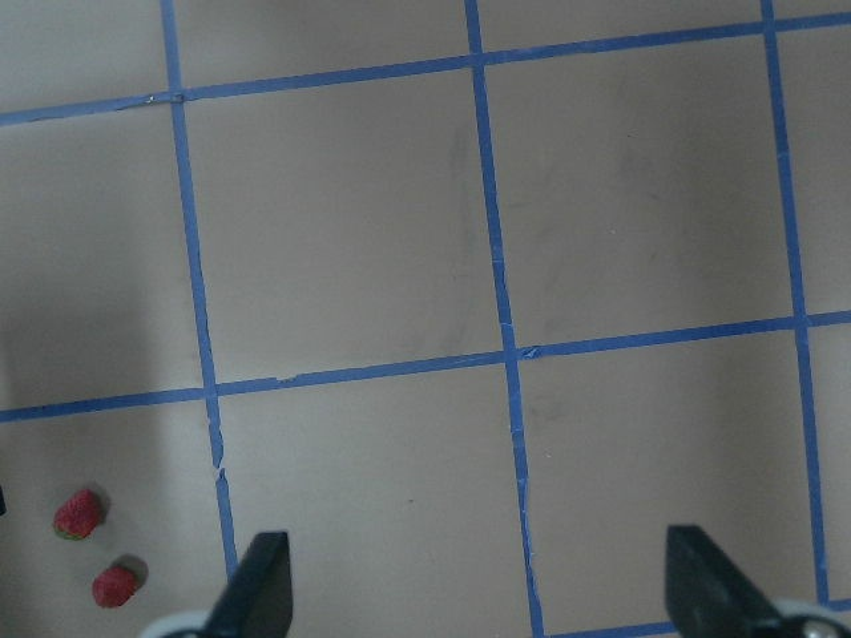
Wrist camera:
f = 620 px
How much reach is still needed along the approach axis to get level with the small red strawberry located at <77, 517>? Roughly 11.8 inches ahead of the tips.
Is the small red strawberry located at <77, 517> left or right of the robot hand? Left, judging by the image.
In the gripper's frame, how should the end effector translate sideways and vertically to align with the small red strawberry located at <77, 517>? Move 11.2 inches to the left and 5.0 inches down.
